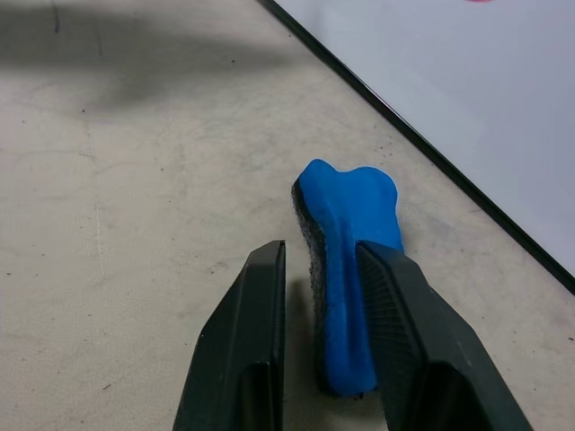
### Camera-to-point <156, 394> range, in cm? Answer in JSON.
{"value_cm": 9.3}

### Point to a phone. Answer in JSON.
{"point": null}

### Can you estimate how far point <73, 242> is from point <196, 70>, in cm? Answer in JSON.
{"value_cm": 10.8}

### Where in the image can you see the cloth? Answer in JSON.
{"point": null}

